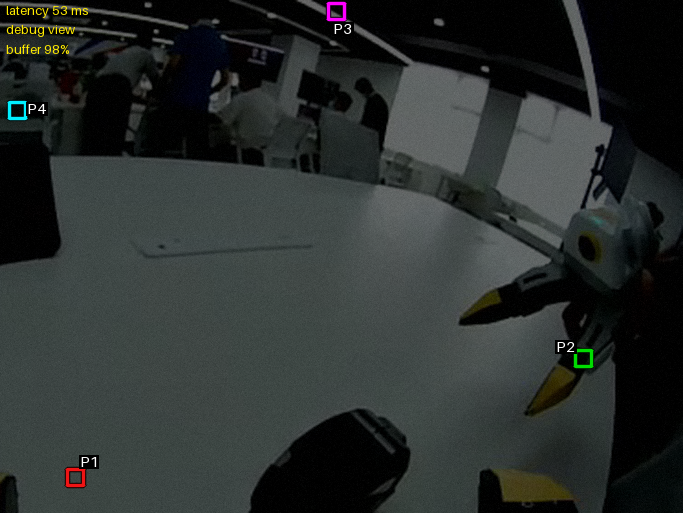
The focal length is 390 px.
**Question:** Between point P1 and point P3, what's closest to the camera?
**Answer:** point P1

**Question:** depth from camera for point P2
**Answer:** 28.0 centimetres

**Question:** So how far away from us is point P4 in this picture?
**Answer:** 191.6 centimetres

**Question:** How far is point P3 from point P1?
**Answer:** 574.9 centimetres

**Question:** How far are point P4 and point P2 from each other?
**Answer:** 316.9 centimetres

